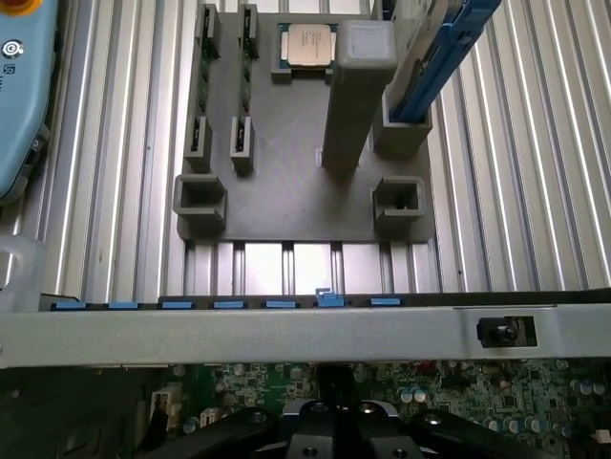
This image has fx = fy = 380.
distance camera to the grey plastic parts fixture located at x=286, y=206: 30.8 cm
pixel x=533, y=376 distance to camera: 26.3 cm
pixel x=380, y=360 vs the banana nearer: No banana visible
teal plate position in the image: Not visible
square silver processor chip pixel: x=307, y=44
